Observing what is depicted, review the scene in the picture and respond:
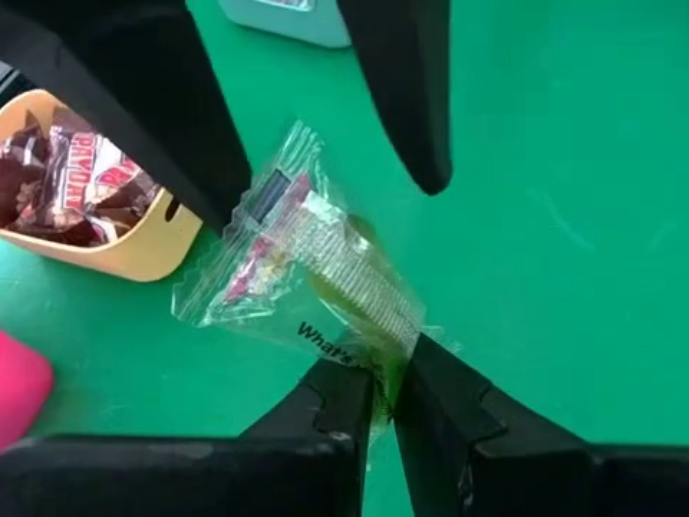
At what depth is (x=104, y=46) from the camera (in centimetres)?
8.7

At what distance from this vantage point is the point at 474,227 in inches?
10.62

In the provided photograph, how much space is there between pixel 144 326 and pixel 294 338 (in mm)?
218

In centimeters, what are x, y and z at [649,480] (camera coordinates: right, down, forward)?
(2.3, 1.6, 3.5)

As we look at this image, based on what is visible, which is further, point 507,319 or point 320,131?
point 320,131

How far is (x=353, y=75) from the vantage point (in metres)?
0.344

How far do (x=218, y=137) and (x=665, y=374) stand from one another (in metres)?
0.224

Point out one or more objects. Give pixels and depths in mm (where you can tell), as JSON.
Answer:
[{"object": "crinkly clear candy", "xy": [306, 259]}, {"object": "smooth green bench", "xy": [606, 216], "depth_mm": 260}]

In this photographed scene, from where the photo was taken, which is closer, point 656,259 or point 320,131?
point 656,259

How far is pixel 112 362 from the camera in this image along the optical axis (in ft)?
0.863

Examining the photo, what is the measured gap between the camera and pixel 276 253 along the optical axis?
80 mm

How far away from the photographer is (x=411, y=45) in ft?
0.230

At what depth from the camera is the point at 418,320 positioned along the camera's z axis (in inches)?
3.70

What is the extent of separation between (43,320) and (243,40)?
266 millimetres

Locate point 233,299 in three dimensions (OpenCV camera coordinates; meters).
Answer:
(-0.019, 0.007, 0.080)

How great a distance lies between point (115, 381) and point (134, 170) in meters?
0.119

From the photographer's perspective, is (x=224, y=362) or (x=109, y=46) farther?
(x=224, y=362)

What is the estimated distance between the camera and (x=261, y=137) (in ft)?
1.082
